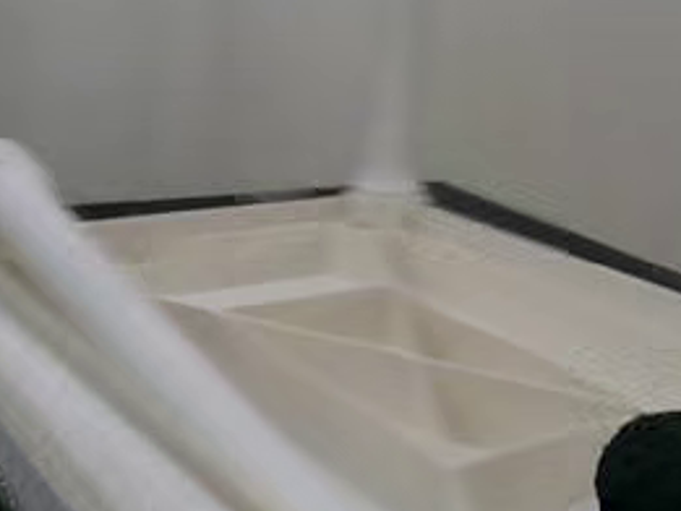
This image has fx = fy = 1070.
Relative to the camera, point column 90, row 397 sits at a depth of 381 mm.
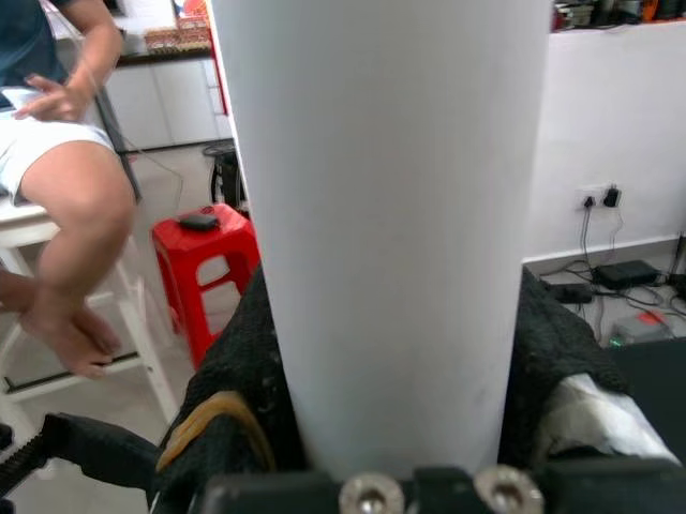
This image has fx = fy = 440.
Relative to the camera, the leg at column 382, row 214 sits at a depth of 58 mm.
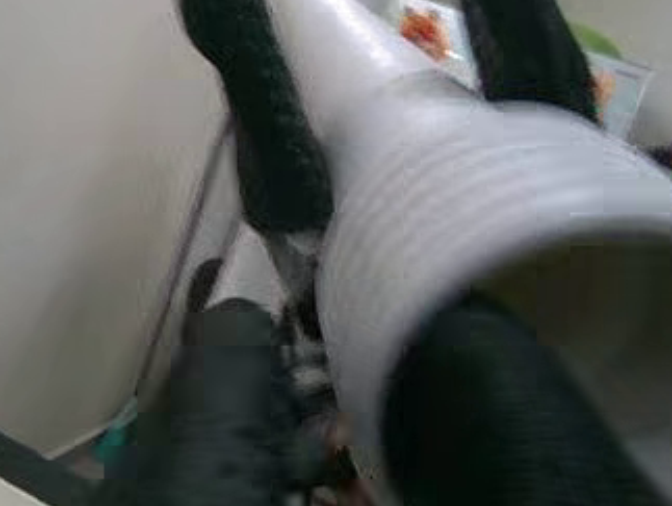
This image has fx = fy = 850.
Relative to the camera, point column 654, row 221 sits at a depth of 85 mm.
